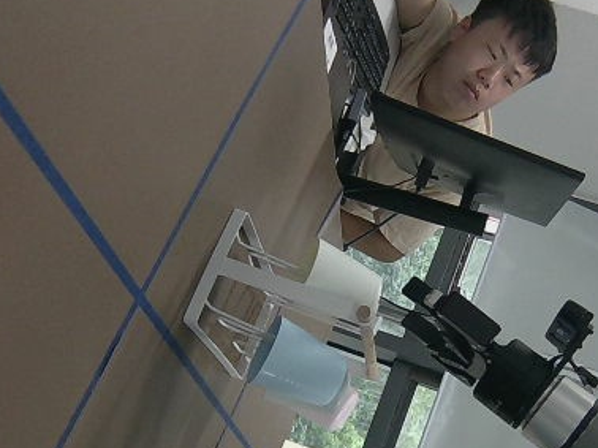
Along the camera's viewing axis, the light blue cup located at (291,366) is 739 millimetres out.
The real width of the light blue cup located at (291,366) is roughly 97 millimetres.
